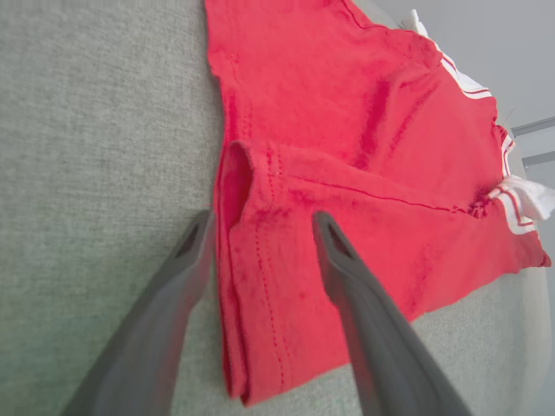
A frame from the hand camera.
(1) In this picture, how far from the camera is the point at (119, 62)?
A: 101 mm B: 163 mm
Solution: A
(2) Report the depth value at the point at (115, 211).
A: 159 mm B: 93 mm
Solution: B
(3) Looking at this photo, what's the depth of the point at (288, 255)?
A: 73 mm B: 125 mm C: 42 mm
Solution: B
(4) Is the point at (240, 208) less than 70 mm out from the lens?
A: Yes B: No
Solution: B
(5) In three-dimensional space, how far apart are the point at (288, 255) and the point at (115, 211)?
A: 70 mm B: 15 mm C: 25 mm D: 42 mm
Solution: A
